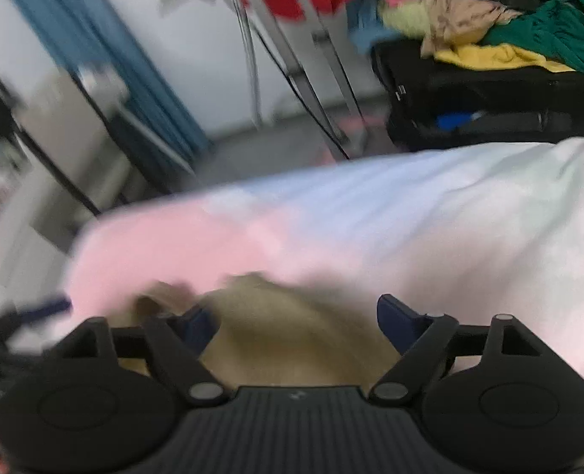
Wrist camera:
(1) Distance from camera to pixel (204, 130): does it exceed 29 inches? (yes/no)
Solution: Yes.
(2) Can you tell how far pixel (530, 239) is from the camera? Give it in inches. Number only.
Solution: 6.9
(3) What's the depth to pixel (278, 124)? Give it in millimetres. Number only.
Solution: 1515
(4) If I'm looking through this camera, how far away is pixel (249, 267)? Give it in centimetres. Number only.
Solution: 28.0
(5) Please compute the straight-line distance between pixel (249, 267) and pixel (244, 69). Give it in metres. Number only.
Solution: 1.256
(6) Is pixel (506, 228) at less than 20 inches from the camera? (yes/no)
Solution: Yes.
